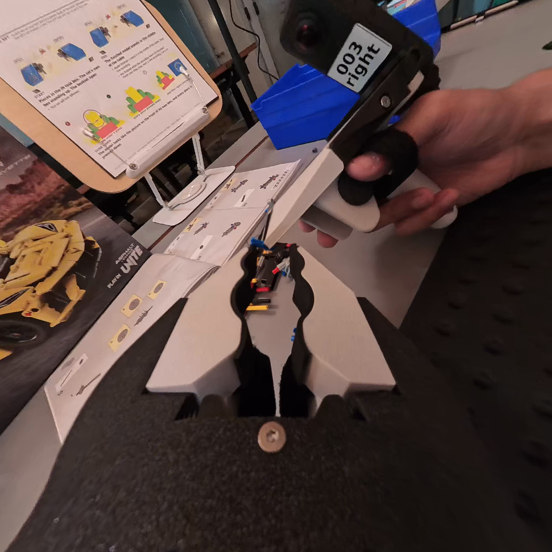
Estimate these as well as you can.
Operator: 34 cm: is the black mat seen at (492, 298) farther than that from the camera? Answer in JSON.
Robot: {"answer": false}
Operator: How much more distant than the point at (517, 331) is the sheet stand seen at (104, 74)? Give it in centimeters. Answer in JSON.
Robot: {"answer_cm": 28.0}
Operator: how much further back is the point at (466, 31) compared to the blue bin seen at (301, 104)
Give it in centimeters. Answer in JSON.
Robot: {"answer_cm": 6.4}
Operator: Work out how far the sheet stand seen at (104, 74) is from the black mat seen at (492, 298). Give it in centimeters. Answer in JSON.
Robot: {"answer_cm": 63.6}
Operator: Compare the depth of the point at (160, 399) and the point at (310, 213); which is closer to the camera? Answer in JSON.
Robot: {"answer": "point at (160, 399)"}
Operator: Now find how far the point at (160, 399) is from the point at (517, 331). Give it in centimeters. Answer in JSON.
Robot: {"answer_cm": 18.2}
Operator: What's the length of the vector from the blue bin seen at (301, 104) to the point at (546, 234)? Give it in centimeters. Answer in JSON.
Robot: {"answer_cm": 41.4}
